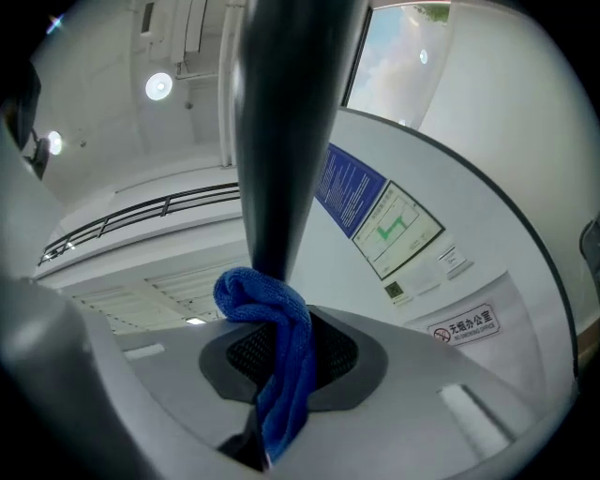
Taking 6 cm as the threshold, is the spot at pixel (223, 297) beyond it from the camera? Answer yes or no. yes
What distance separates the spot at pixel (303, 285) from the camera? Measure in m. Its depth is about 1.349 m.
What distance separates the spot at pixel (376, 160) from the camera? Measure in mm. It's about 398 mm away.
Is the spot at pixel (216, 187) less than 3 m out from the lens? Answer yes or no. yes
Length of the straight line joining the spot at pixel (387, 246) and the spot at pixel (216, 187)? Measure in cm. The distance is about 231.1 cm.
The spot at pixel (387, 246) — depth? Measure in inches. About 17.2 in from the camera.
